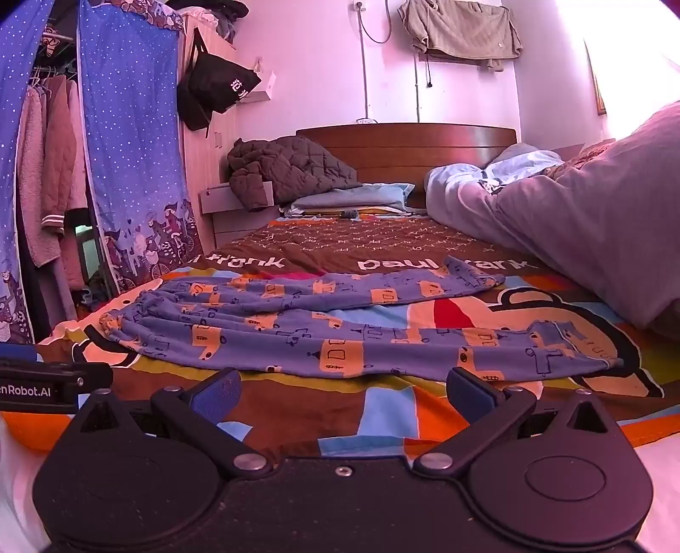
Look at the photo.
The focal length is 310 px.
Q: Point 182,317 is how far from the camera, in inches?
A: 15.8
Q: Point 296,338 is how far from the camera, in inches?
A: 13.1
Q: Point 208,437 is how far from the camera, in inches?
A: 2.4
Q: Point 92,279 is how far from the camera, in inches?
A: 46.3
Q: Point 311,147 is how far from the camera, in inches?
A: 71.2
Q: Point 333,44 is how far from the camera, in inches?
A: 67.5
